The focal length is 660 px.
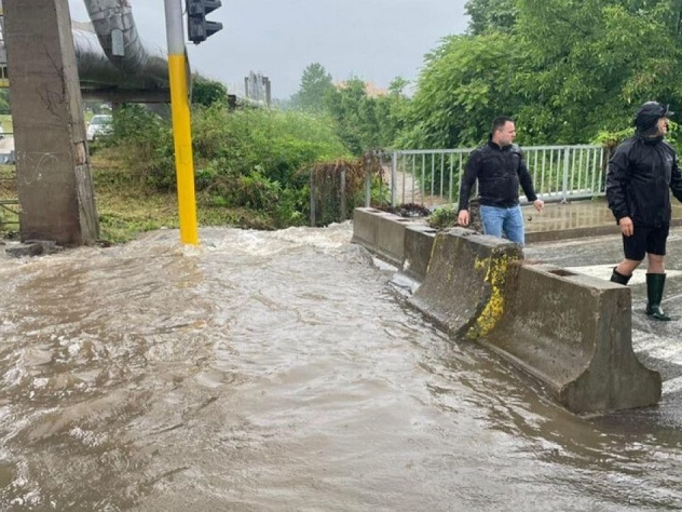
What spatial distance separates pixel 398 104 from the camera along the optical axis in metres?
23.6

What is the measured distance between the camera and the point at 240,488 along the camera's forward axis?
3125 mm

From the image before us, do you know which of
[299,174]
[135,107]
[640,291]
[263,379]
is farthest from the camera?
[135,107]

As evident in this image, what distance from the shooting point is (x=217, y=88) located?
70.4 feet

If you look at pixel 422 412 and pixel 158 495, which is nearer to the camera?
pixel 158 495

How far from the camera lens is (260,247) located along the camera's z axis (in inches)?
363

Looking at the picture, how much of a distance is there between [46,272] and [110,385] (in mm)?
3874

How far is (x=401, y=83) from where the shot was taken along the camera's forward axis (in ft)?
82.0

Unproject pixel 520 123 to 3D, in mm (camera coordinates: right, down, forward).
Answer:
(5114, -3762, 18601)

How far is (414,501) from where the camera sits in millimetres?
2988

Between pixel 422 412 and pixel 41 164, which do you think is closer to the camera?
pixel 422 412

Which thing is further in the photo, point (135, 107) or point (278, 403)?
point (135, 107)

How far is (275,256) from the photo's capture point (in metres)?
8.61

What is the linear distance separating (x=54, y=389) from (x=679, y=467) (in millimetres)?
3712

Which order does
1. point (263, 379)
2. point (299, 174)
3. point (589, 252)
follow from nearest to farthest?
point (263, 379), point (589, 252), point (299, 174)

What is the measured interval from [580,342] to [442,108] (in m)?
15.9

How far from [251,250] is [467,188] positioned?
3.50 m

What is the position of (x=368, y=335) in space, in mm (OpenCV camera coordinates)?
(226, 645, 5378)

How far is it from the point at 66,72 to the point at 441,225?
569 centimetres

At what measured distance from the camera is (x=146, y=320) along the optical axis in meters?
5.85

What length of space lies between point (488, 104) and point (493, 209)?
1276cm

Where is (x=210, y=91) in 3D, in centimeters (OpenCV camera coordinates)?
(-409, -520, 2117)

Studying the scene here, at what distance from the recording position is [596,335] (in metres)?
3.87
